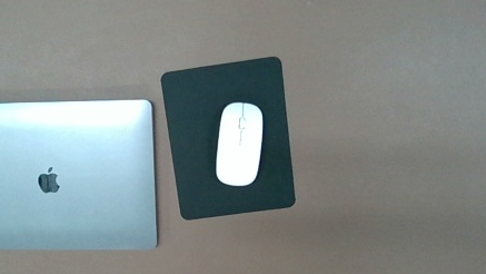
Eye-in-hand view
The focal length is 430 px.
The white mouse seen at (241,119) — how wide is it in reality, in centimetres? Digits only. 5.7
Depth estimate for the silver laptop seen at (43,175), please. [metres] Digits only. 0.609
